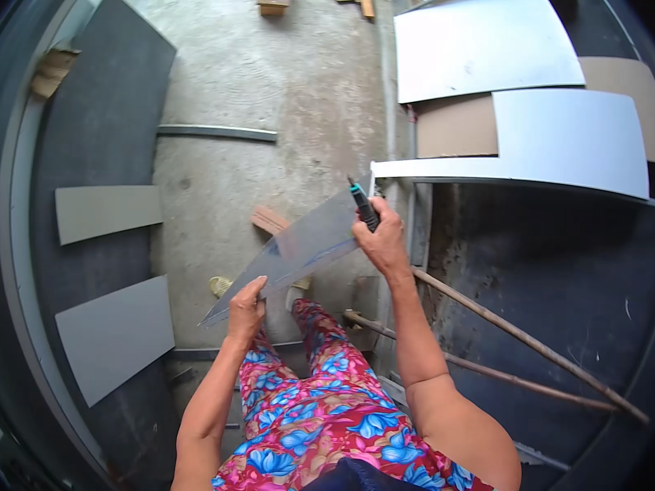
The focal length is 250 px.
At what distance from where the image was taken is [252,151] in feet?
3.24

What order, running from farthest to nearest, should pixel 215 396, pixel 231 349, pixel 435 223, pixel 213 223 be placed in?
pixel 435 223
pixel 213 223
pixel 231 349
pixel 215 396

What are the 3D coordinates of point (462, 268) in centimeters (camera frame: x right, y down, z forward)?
(76.5, 12.9, 129.0)

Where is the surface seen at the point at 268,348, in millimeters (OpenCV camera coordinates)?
(-166, 296, 671)

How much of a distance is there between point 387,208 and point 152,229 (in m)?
1.01

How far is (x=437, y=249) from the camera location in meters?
1.43

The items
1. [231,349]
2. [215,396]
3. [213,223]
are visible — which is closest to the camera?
[215,396]

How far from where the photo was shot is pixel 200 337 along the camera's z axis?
1.03 meters

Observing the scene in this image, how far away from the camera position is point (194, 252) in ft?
3.33

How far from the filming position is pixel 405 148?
1022 mm

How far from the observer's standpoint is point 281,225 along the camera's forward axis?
1.03 meters

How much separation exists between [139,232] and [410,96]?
1.27 metres

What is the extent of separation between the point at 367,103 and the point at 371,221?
3.147 feet

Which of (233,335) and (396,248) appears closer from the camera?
(396,248)

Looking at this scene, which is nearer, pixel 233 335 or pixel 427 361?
pixel 427 361

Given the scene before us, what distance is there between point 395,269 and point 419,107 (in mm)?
936

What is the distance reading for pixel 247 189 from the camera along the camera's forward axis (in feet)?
3.38

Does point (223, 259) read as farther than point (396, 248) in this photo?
Yes

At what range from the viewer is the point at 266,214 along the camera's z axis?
98.3 cm

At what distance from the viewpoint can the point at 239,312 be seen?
42.4 cm

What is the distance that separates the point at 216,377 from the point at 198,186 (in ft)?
2.83

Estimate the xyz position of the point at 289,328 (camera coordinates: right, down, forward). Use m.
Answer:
(-0.174, 0.383, 1.121)

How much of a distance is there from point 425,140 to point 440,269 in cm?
77.2
